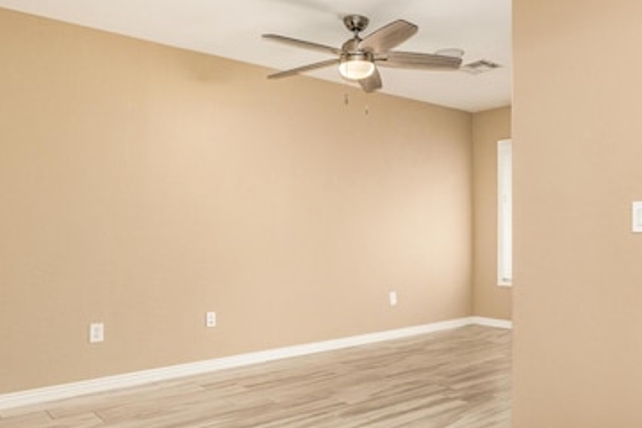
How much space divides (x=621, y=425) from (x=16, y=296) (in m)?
3.66

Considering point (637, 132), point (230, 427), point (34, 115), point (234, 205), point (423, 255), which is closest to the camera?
point (637, 132)

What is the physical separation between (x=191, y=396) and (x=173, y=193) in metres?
1.58

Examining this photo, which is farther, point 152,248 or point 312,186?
point 312,186

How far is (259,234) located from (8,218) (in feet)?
6.17

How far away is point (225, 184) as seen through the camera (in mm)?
4707

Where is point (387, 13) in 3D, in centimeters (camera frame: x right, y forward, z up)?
(46, 372, 135)

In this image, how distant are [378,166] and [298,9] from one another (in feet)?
7.65

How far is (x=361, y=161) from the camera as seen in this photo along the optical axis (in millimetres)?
5605

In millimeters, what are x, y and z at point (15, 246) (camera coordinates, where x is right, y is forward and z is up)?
(-2008, 3790, -226)

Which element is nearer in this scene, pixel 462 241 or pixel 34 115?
pixel 34 115

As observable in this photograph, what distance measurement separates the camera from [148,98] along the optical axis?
14.3 ft

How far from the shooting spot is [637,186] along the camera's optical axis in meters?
2.18

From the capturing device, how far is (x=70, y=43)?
4036 mm

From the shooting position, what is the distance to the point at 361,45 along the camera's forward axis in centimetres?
331

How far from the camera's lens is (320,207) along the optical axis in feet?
17.3

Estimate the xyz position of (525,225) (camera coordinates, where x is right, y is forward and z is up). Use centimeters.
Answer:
(101, 261, -6)

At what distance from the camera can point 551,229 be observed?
2490 millimetres

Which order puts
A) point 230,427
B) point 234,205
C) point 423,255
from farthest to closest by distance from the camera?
1. point 423,255
2. point 234,205
3. point 230,427

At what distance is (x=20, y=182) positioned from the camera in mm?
3828

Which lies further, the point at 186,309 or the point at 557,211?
the point at 186,309

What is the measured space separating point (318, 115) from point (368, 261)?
1.55m

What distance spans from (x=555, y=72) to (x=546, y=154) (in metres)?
0.38
